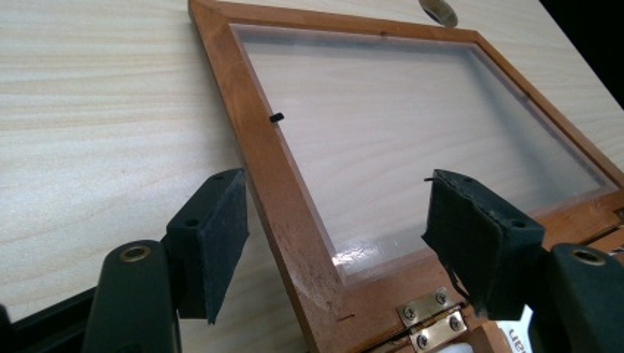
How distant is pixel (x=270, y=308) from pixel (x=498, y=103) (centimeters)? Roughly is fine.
26 centimeters.
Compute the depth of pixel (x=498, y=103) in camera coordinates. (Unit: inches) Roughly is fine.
11 inches.
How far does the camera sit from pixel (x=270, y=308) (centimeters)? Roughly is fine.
14 centimeters.
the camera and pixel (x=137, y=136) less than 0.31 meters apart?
Yep.
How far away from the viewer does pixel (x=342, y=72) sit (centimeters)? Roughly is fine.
22 centimeters.
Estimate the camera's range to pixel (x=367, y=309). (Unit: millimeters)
104 millimeters.
